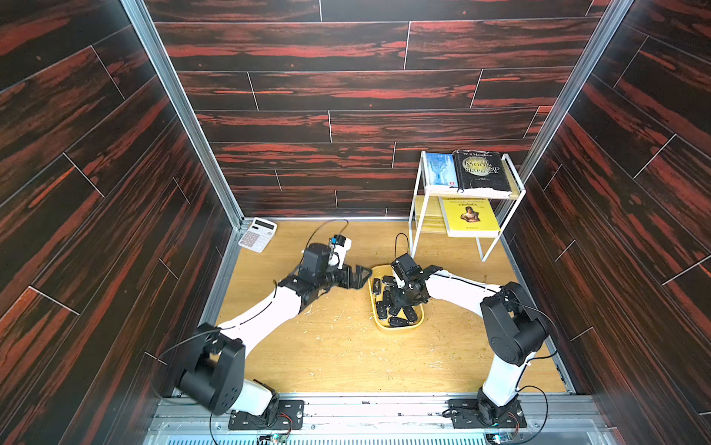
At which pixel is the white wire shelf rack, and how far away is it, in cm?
(471, 195), 83.2 cm
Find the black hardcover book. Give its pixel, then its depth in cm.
(474, 169), 89.0 cm
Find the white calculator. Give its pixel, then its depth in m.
(257, 235), 1.150 m
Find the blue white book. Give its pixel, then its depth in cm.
(441, 171), 89.1 cm
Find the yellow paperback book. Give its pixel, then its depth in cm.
(463, 217), 97.1 cm
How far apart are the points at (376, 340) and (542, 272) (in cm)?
64.2
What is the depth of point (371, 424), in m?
0.740
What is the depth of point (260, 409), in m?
0.621
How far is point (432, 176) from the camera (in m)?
0.875
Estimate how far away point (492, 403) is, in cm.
64.2
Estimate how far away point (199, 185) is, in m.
0.982
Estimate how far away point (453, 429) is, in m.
0.732
